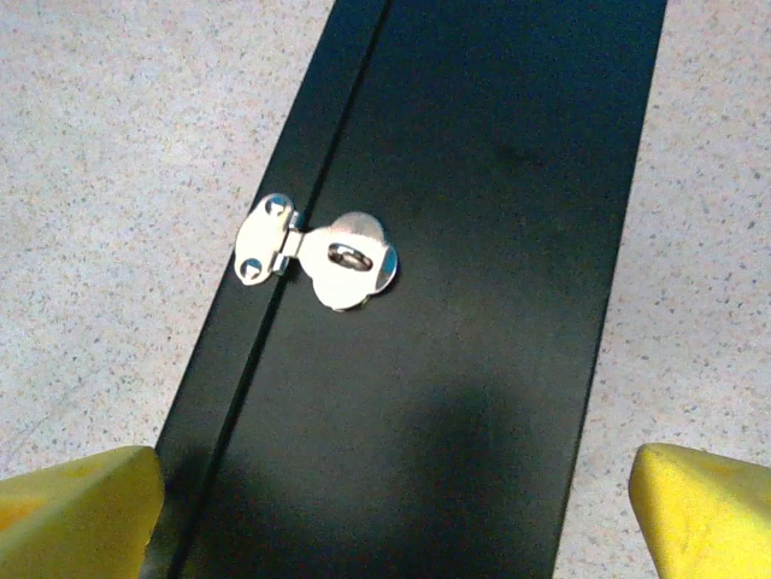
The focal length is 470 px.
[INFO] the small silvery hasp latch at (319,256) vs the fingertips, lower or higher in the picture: higher
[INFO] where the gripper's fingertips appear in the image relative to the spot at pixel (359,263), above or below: below
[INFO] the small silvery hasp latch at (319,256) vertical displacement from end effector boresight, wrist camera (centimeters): up 3.3
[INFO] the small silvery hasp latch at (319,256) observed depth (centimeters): 10.7
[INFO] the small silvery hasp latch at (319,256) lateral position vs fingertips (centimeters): left 1.7
